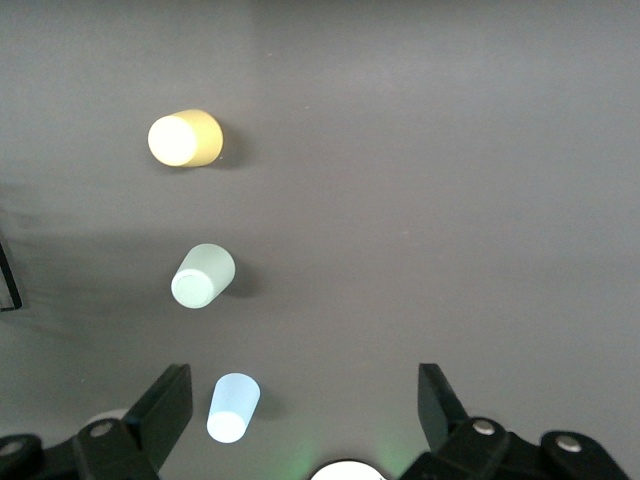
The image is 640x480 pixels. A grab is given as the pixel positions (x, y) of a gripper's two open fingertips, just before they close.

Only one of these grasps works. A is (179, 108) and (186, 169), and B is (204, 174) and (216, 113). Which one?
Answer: A

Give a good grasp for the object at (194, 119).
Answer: [[178, 105], [192, 172]]

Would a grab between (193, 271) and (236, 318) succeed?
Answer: No

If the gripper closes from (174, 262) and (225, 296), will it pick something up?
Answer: Yes

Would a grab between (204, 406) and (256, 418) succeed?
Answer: Yes

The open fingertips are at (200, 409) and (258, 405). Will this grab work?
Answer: Yes

